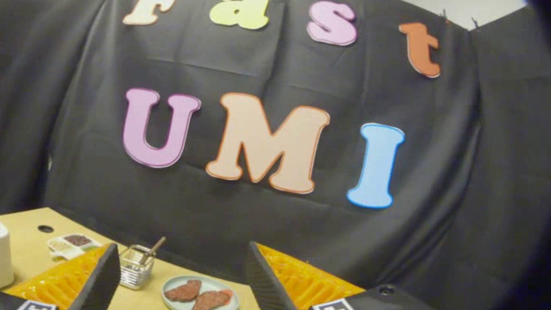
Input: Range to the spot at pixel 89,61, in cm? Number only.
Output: 87.8
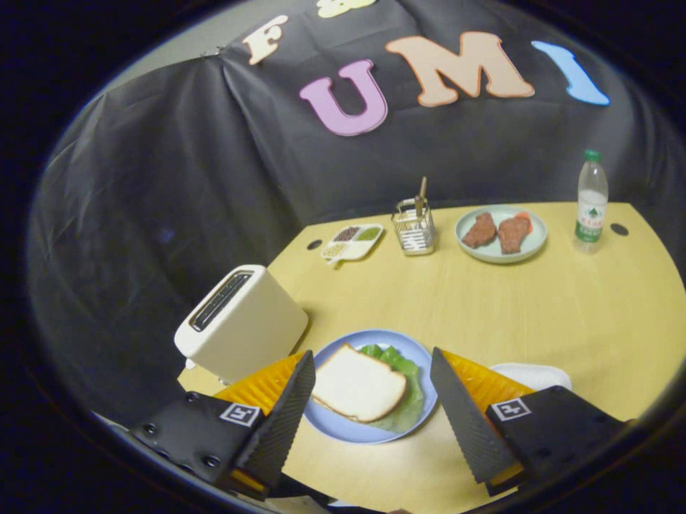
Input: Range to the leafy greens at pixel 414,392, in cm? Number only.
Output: 23.7
